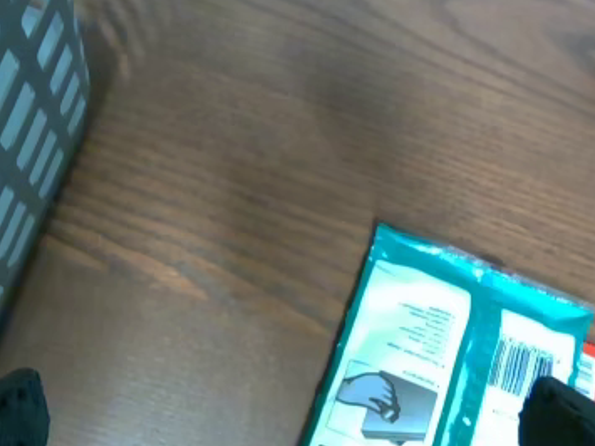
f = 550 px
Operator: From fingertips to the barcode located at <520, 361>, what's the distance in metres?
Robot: The gap between the jaw tips and the barcode located at <520, 361> is about 0.253 m.
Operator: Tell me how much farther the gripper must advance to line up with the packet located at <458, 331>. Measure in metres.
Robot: Moving straight along its axis, the tool tip reaches the level of the packet located at <458, 331> after 0.176 m.
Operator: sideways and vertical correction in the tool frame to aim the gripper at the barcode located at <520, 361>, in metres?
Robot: To line the gripper up with the barcode located at <520, 361> in its own frame, it should move 0.129 m right and 0.137 m down.
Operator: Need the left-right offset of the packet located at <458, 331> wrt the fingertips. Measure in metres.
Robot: To line the gripper up with the packet located at <458, 331>, it needs to move 0.094 m right.
